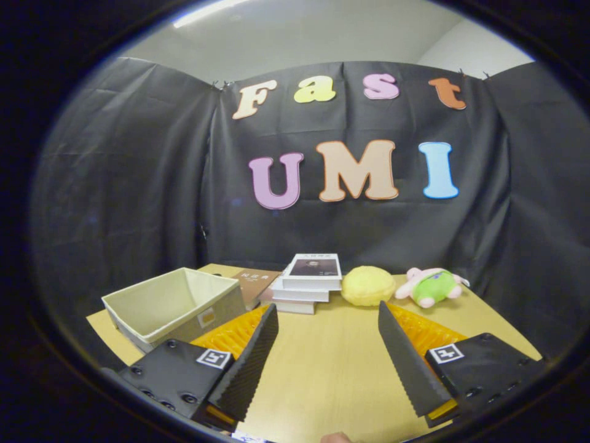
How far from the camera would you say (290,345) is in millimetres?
404

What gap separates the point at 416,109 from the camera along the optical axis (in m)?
0.82

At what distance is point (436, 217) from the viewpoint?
820mm

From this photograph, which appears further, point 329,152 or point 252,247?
point 252,247

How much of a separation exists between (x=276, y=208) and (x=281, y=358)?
2.928 feet

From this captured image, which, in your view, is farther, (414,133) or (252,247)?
(252,247)

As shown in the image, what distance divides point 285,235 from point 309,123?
74.4 centimetres

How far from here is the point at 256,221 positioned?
1.17 m

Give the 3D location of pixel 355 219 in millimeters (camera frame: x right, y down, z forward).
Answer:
(306, -10, 992)

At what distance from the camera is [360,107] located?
0.93 m

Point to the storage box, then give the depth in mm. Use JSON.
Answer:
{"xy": [177, 304], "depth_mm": 438}

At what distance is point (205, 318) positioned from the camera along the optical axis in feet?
0.99

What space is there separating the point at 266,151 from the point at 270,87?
1.999ft

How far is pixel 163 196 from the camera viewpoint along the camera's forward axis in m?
0.95

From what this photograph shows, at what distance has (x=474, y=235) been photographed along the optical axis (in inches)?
28.30

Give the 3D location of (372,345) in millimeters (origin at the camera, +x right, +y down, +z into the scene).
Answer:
(168, 335, 361)

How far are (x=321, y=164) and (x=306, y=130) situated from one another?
26.5cm

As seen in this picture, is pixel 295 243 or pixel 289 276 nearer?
pixel 289 276
